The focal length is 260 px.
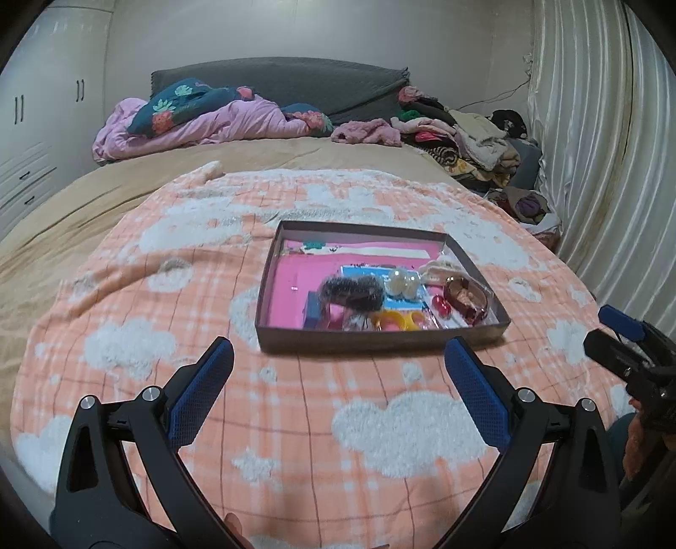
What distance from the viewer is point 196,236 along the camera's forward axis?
41.3cm

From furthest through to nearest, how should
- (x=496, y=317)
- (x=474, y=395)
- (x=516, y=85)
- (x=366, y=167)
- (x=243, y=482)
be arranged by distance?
(x=516, y=85) > (x=366, y=167) > (x=496, y=317) > (x=243, y=482) > (x=474, y=395)

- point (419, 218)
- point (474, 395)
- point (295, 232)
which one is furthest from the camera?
point (419, 218)

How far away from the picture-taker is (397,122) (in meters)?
1.736

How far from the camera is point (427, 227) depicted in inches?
21.44

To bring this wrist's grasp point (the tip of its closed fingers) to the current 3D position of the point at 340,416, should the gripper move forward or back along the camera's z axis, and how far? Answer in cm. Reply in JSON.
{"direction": "forward", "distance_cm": 7.9}

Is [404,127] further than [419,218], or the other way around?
[404,127]

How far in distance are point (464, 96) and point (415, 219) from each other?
2152 millimetres

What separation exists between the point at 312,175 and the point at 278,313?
0.543m

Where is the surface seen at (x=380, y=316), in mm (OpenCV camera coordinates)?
(49, 54, 288)

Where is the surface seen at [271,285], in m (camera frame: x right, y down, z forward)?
(-0.085, 0.022, 0.329)

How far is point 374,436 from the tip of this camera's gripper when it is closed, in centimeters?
13.7

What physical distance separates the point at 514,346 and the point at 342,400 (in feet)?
0.801

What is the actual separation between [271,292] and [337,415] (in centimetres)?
17.8

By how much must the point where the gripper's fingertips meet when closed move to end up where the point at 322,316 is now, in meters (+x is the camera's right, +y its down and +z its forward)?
(-0.015, 0.015, 0.136)

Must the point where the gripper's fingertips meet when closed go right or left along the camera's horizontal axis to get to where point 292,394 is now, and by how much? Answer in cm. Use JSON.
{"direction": "left", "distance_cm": 4.2}

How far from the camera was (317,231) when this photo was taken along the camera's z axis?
0.431 meters

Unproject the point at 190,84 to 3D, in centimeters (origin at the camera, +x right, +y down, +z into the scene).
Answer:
(-87.6, -110.4, 107.9)

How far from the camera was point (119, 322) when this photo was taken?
0.799 feet

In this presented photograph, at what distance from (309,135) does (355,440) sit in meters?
1.546

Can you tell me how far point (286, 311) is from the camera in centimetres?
30.5

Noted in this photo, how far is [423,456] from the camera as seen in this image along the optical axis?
180 millimetres

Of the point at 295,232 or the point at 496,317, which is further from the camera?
the point at 295,232

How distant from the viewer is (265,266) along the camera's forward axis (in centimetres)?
31.5

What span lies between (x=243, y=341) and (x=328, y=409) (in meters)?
0.115

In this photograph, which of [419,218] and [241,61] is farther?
[241,61]

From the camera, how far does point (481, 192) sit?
1594mm
